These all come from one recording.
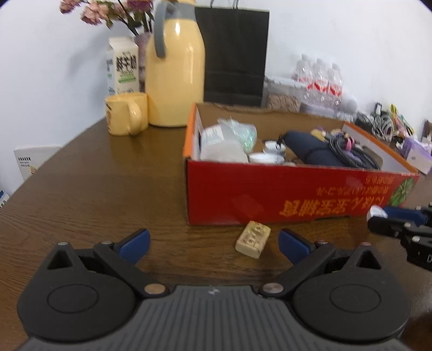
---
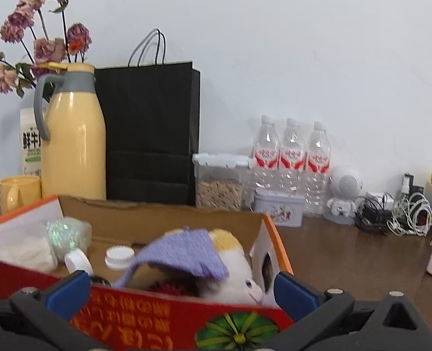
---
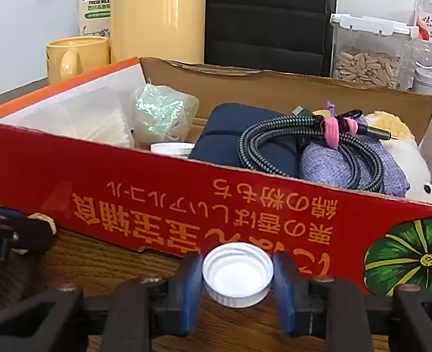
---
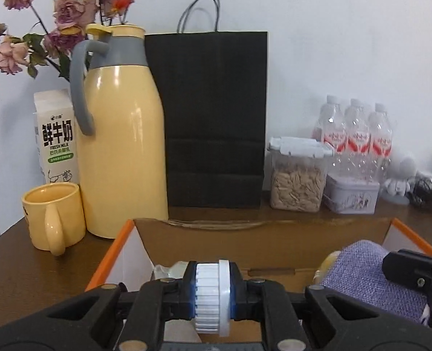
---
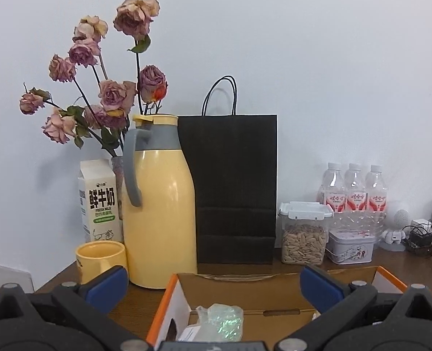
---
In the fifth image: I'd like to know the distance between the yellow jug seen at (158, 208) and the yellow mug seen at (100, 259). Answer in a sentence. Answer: I'd say 5.2 inches.
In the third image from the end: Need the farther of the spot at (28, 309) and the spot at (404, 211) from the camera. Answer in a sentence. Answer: The spot at (404, 211) lies farther out.
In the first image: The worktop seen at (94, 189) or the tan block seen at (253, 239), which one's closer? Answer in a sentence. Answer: The nearer one is the tan block.
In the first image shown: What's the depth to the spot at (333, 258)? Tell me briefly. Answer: 3.1 inches.
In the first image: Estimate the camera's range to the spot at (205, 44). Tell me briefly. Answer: 18.2 inches.
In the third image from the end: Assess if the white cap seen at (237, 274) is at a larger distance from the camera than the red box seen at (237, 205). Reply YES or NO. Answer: NO
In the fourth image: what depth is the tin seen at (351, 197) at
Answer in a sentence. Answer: Its depth is about 18.8 inches.
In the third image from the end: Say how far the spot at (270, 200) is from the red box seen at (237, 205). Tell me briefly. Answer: roughly 0.7 inches
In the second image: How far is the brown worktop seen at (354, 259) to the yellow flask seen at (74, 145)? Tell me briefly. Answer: approx 21.2 inches
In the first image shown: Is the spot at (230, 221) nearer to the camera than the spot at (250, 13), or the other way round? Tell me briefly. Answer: The spot at (230, 221), I think.
